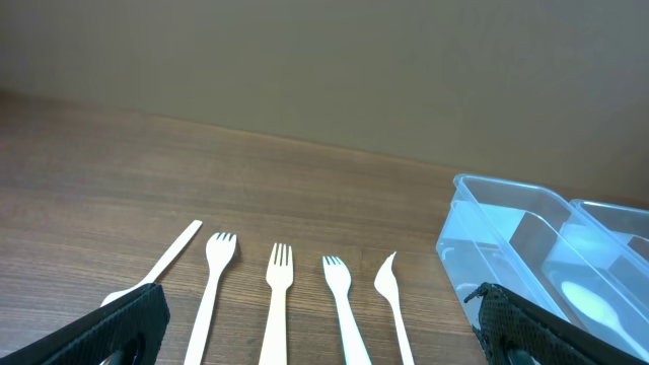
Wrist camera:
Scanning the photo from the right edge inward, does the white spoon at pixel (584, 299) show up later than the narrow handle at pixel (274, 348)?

No.

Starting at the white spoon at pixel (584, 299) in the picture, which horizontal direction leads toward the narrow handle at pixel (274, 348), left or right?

Left.

